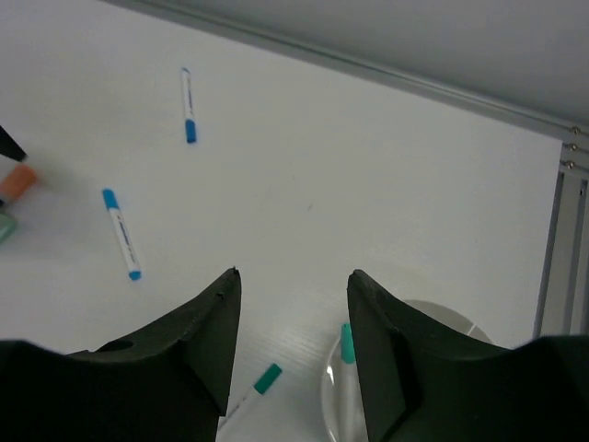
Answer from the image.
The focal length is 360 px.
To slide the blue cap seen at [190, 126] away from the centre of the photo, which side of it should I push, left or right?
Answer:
right
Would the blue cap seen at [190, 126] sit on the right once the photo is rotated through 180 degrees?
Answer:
yes
